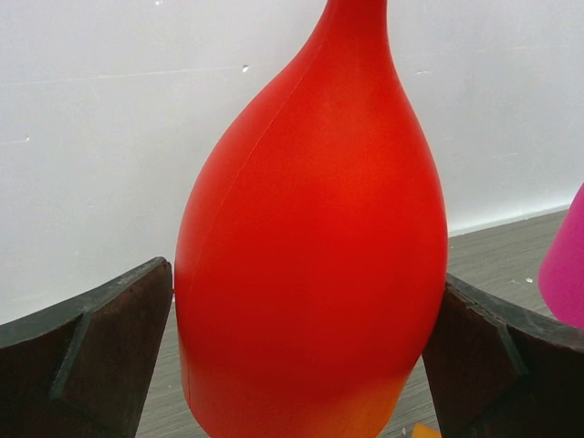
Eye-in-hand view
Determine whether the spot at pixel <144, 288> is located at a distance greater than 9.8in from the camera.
No.
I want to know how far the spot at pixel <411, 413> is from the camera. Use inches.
Somewhere near 12.6in.
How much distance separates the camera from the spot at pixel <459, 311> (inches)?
Maybe 4.0in.
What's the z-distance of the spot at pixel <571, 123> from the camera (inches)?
I'd estimate 21.5in.
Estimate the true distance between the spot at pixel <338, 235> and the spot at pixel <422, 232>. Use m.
Best guess: 0.022m.
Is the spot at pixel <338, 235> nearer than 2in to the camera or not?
No.
